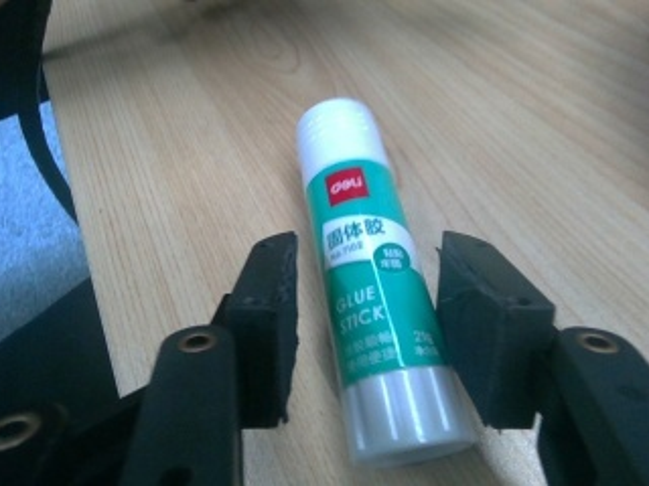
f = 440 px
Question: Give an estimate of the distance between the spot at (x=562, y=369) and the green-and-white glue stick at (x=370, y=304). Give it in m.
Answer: 0.040 m

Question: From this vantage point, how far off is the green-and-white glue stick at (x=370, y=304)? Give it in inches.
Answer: 3.7 in

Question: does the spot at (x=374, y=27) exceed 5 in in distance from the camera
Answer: yes

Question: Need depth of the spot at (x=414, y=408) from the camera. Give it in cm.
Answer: 8.3 cm

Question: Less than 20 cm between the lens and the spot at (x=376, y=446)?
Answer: yes

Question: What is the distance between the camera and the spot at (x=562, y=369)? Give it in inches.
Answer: 2.5 in

